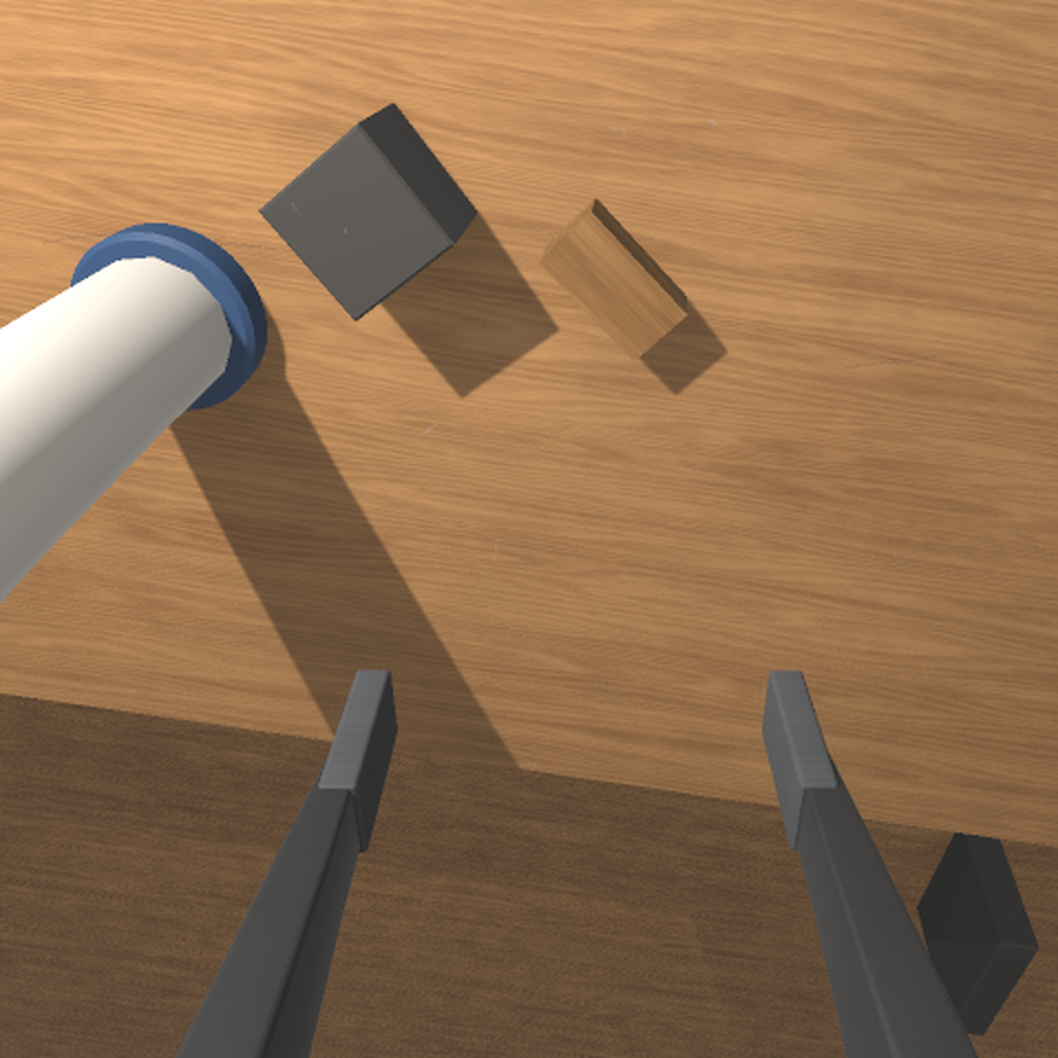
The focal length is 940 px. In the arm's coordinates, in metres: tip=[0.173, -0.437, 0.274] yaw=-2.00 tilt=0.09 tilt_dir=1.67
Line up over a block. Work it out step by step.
Block: pixel (615, 279)
Going straight down, the gripper lands at: (638, 229)
Offset right in the image ≈ -0.009 m
Offset up in the image ≈ -0.015 m
Image right, in the arm's axes = (cos(yaw), sin(yaw)) = (cos(-2.00), sin(-2.00)) = (-0.416, -0.909)
Image up, in the arm's axes = (-sin(yaw), cos(yaw)) = (0.909, -0.416)
Move = offset right × image right + offset up × image up = -0.009 × (-0.416, -0.909) + (-0.015) × (0.909, -0.416) = (-0.010, 0.014) m
Target = tip + move = (0.173, -0.437) + (-0.010, 0.014) = (0.163, -0.423) m
Distance to move = √((-0.010)² + 0.014²) = 0.017 m
Already lined up (within 0.02 m)? 0.017 < 0.02, so yes
